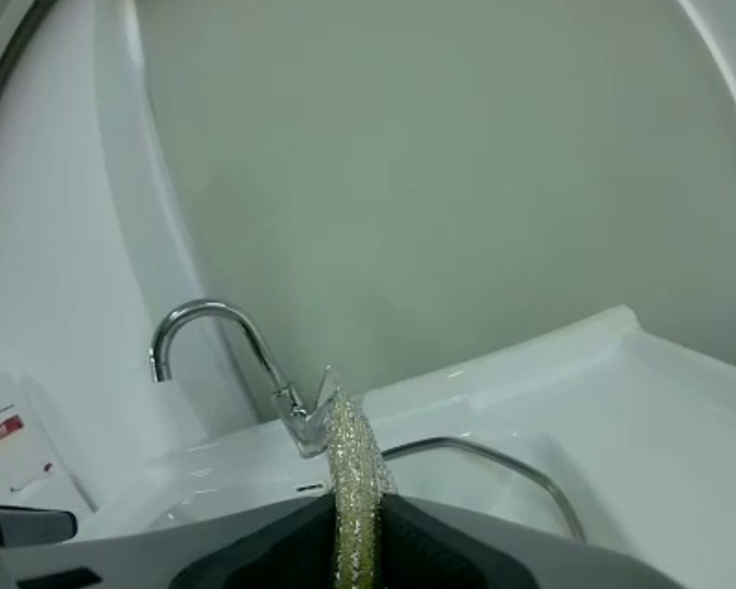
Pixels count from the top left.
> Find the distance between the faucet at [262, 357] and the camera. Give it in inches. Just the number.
13.8
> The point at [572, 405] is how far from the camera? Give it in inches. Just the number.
10.6
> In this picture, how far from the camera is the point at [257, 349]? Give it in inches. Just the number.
13.8
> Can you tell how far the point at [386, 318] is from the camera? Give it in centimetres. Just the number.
54.2
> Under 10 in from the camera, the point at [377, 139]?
no
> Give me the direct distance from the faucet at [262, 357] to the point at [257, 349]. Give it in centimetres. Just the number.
1.2
